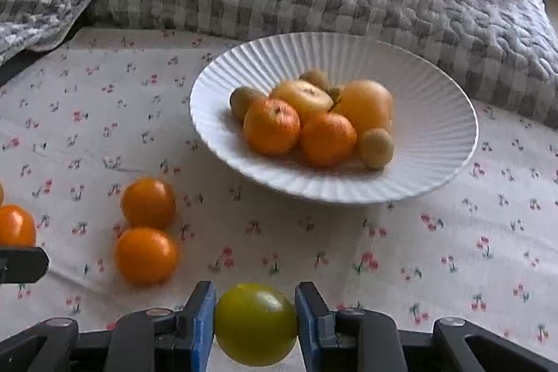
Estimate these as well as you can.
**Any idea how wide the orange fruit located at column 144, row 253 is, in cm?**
3.9 centimeters

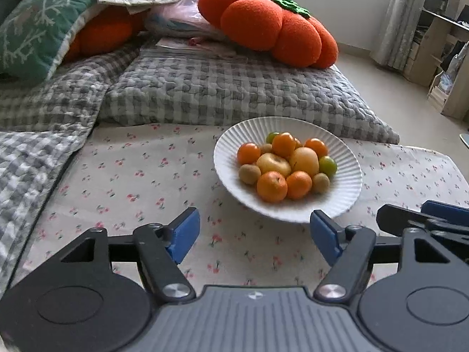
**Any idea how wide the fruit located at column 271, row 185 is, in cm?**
3.7 centimeters

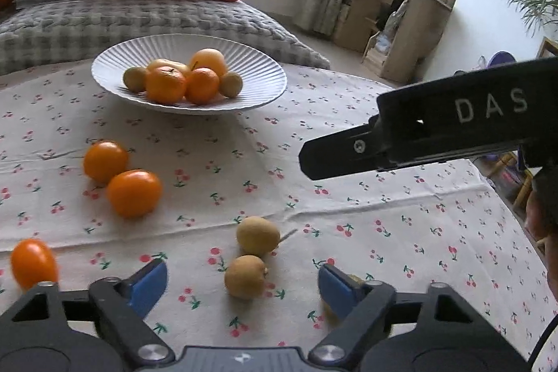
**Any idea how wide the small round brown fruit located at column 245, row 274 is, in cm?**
2.3 centimeters

